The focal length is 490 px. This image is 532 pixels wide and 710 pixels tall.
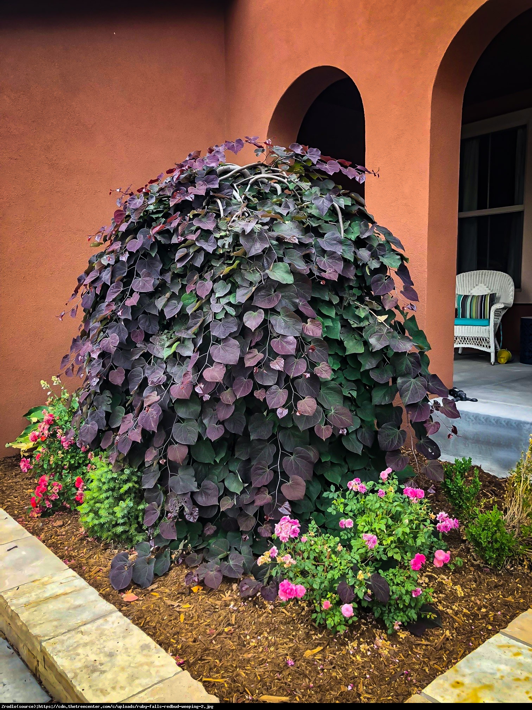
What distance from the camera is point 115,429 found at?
221 cm

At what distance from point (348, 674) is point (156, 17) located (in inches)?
179

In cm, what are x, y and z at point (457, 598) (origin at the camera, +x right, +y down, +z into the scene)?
(68, 86, 174)

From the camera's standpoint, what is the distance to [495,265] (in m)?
6.17

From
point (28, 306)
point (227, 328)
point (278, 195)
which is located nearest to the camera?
point (227, 328)

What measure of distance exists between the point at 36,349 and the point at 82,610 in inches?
93.2

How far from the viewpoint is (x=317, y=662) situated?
1.46 metres

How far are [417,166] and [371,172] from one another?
82 centimetres

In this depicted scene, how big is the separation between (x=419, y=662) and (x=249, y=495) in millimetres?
736

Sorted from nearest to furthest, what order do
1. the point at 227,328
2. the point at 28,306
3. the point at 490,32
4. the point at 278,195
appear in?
the point at 227,328 < the point at 278,195 < the point at 490,32 < the point at 28,306

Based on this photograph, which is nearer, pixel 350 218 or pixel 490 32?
pixel 350 218

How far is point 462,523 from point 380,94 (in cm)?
249

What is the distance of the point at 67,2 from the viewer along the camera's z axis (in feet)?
11.8

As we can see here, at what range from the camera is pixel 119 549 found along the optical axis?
7.26 feet

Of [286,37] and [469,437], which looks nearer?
[469,437]

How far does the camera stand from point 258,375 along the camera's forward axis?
173cm

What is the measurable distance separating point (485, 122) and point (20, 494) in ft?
20.9

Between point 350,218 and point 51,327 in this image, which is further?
point 51,327

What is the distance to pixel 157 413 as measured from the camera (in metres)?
1.80

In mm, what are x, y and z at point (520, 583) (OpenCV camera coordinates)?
(945, 847, 1818)

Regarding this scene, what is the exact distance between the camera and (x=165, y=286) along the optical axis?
2.12 m

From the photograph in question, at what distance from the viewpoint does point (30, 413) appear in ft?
11.1

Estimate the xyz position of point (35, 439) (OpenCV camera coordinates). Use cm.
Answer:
(-129, 47, 273)
